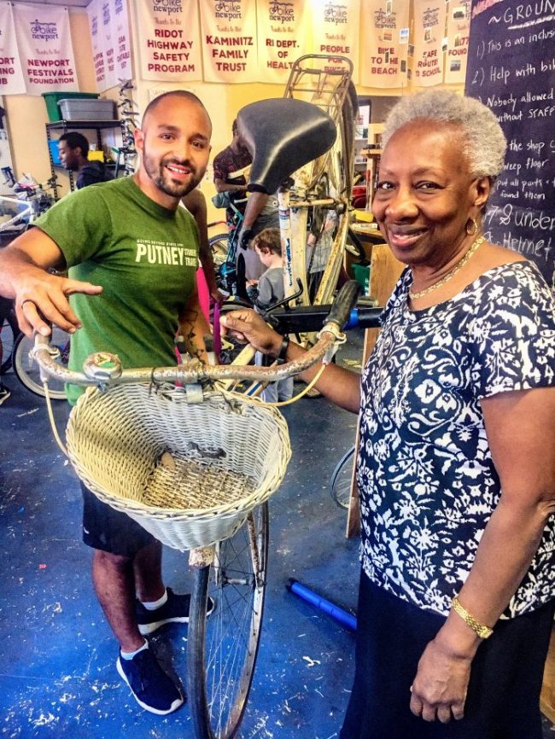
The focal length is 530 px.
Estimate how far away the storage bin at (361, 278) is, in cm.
485.5
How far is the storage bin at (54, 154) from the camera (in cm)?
653.1
